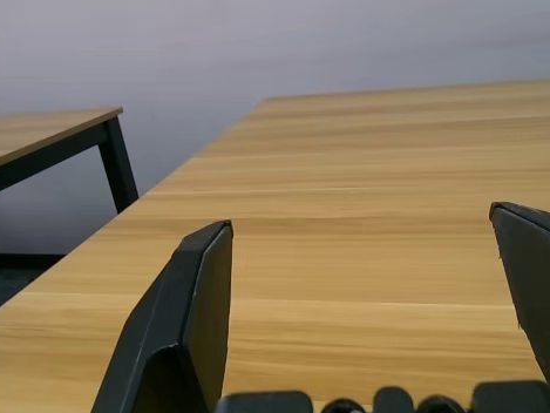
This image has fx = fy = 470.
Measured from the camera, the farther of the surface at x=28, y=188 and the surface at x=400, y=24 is the surface at x=28, y=188.
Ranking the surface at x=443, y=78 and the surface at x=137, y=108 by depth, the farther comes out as the surface at x=137, y=108.
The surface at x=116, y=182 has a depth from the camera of 1108 millimetres.
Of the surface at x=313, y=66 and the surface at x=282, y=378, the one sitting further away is the surface at x=313, y=66.
